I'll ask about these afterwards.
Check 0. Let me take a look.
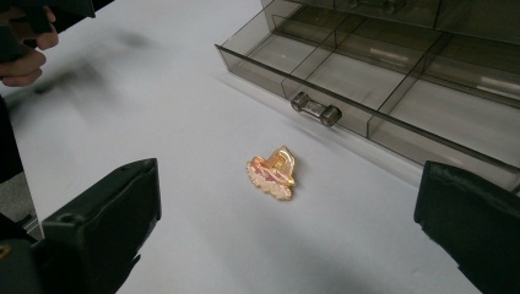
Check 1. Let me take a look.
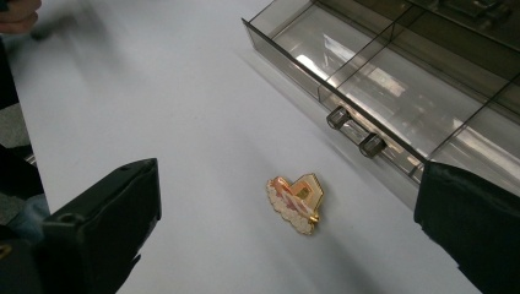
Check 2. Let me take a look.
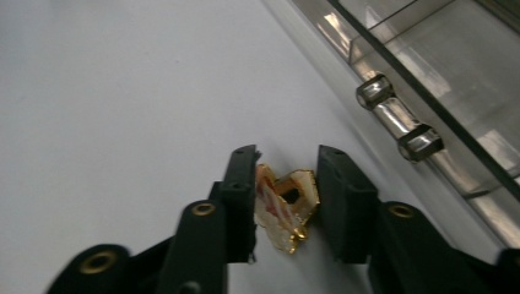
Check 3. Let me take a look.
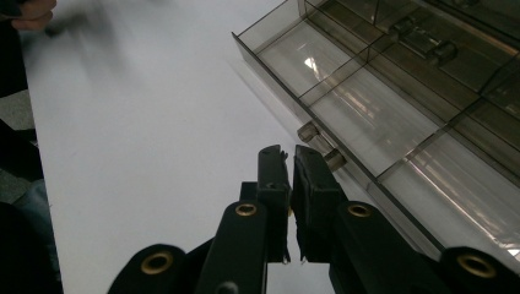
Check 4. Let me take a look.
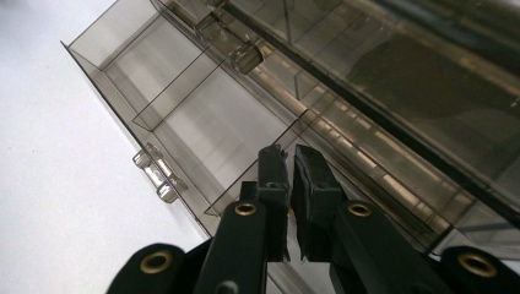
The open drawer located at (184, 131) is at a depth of 0.163 m.
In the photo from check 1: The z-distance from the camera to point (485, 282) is 0.066 m.
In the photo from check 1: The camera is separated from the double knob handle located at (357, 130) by 0.148 m.
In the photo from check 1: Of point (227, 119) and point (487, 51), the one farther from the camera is point (227, 119).
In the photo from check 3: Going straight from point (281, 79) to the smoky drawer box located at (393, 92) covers 0.083 m.
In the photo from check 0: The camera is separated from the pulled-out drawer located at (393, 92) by 0.180 m.
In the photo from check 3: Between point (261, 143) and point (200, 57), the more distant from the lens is point (200, 57).
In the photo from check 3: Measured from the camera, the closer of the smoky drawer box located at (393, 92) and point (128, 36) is the smoky drawer box located at (393, 92).
